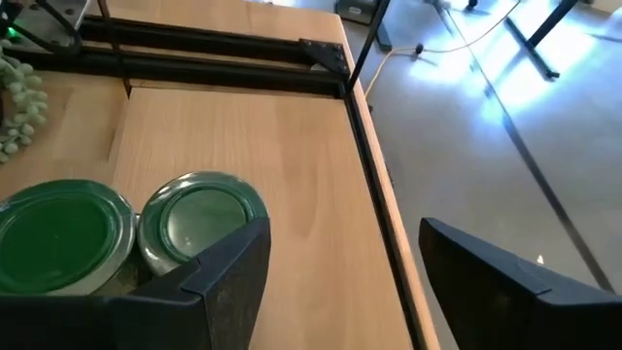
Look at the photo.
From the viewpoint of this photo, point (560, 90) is 2.15 metres away.
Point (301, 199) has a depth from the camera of 0.25 metres.
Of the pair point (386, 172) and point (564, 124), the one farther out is point (564, 124).
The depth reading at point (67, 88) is 0.30 metres.
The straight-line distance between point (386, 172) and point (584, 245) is 1.64 metres.
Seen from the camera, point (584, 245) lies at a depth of 1.44 metres.
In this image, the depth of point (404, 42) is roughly 2.03 metres.
